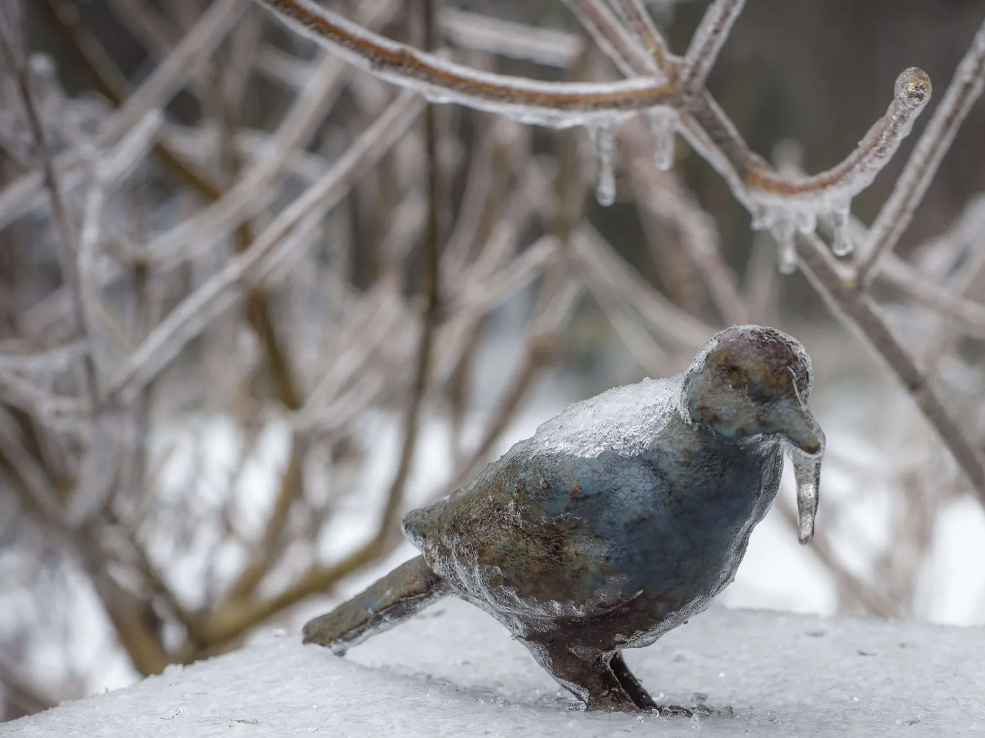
In the actual world, the spot at pixel (760,374) is how far from the ice-covered bird statue seen at (615,514)? It's about 67 mm.
What's the depth of the ice-covered bird statue seen at (615,514) in this frame? Roughly 578 mm.
In this picture, how far from the camera is the spot at pixel (602,554)? Estimated at 579 mm.
what depth is the spot at pixel (760,374) at 566 mm.
